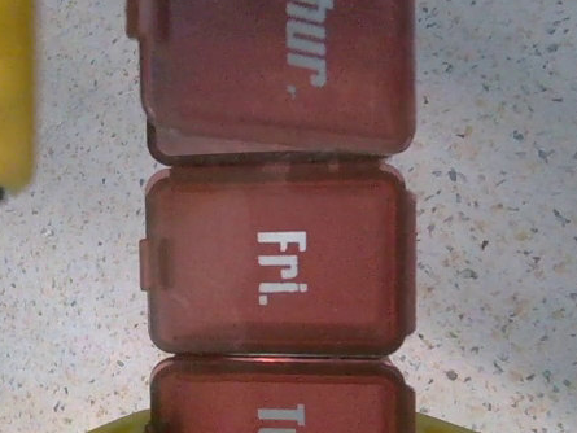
Question: What is the depth value of the spot at pixel [516, 39]? Roughly is fine. Say it as you would aloud.
Answer: twenty centimetres

Question: What is the depth value of the spot at pixel [226, 348]? Roughly is fine. Say it as you would aloud.
Answer: seven centimetres

Question: What is the depth value of the containers at [275, 272]? Roughly is fine. Say it as you would aloud.
Answer: seven centimetres

Question: What is the depth value of the spot at pixel [170, 224]? Roughly is fine. Say it as you would aloud.
Answer: seven centimetres

Question: What is the depth value of the spot at pixel [331, 253]? Roughly is fine. Say it as you would aloud.
Answer: seven centimetres

Question: What is the depth value of the spot at pixel [205, 259]? Roughly is fine. Say it as you would aloud.
Answer: seven centimetres

Question: Which of the spot at pixel [94, 22] and the spot at pixel [529, 425] is the camera farther from?
Answer: the spot at pixel [94, 22]

Question: What is the Euclidean distance between the containers at [275, 272] and the spot at pixel [529, 425]? Roughly is fine. Say it as you would aloud.
Answer: fourteen centimetres

